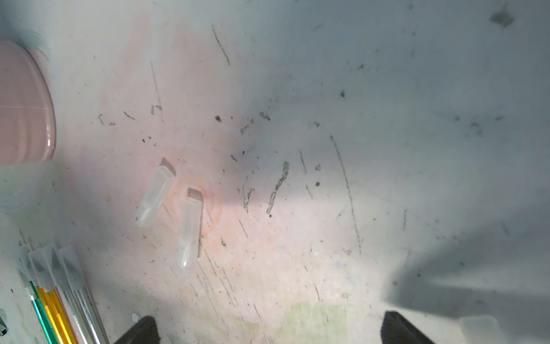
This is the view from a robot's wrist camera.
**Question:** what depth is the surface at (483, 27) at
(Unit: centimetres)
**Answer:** The surface at (483, 27) sits about 7.7 centimetres away.

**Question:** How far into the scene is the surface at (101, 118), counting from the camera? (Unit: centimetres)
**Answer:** It's 15.8 centimetres away.

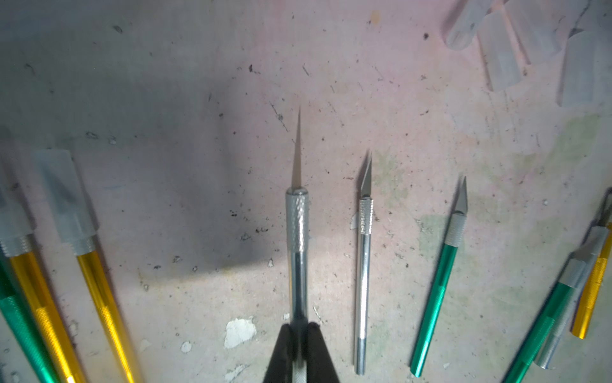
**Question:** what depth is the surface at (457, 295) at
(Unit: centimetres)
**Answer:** The surface at (457, 295) sits about 15.6 centimetres away.

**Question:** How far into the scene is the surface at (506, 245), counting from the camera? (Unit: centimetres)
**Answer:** It's 15.6 centimetres away.

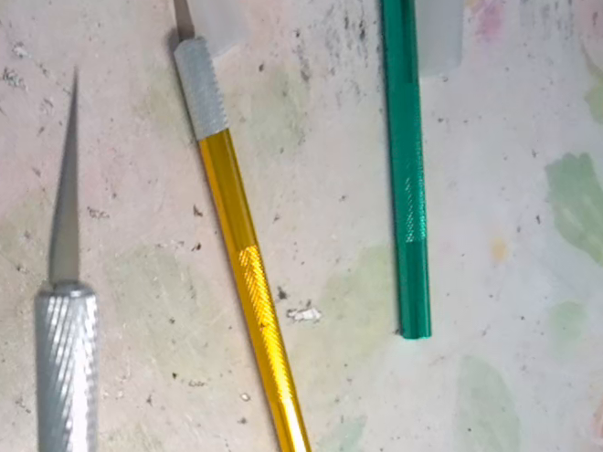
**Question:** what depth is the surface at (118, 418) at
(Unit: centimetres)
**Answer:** The surface at (118, 418) sits about 13.8 centimetres away.

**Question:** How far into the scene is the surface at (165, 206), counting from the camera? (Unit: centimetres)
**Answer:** It's 15.1 centimetres away.

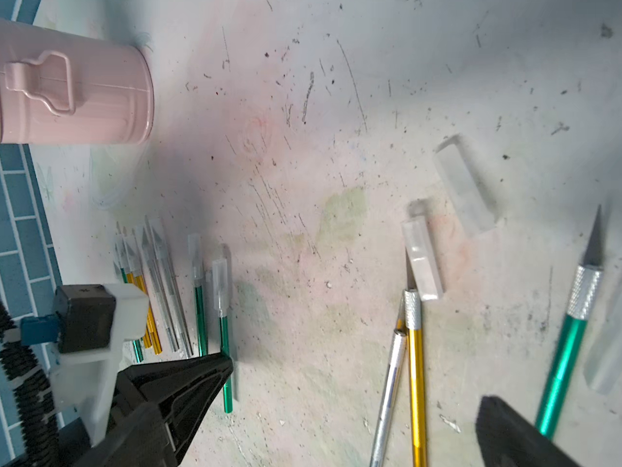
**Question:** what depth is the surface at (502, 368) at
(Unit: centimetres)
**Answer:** The surface at (502, 368) sits about 16.0 centimetres away.

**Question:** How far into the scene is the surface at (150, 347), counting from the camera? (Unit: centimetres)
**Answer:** It's 43.2 centimetres away.

